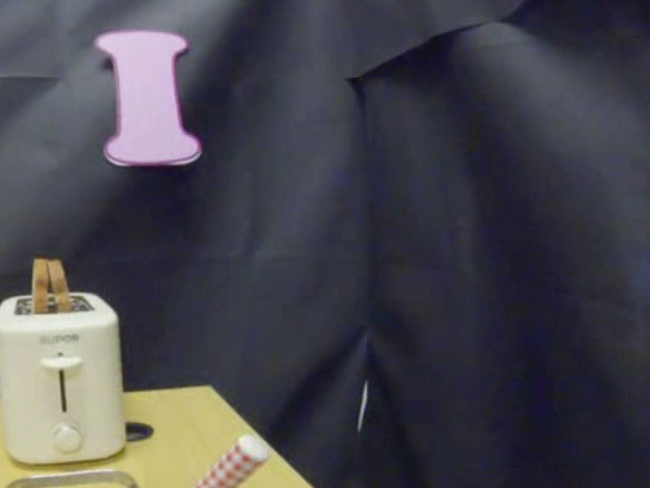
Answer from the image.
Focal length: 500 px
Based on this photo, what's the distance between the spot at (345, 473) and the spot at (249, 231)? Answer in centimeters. 59.2 centimetres
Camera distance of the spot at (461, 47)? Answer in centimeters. 72.6 centimetres
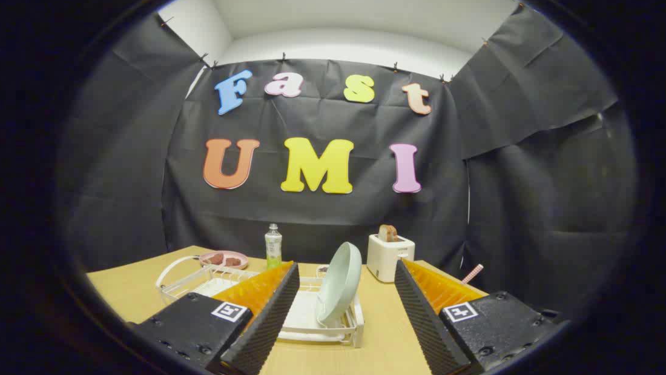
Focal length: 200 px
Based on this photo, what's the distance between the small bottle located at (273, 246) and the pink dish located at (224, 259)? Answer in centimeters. 23.9 centimetres
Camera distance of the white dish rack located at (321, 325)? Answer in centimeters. 30.0 centimetres
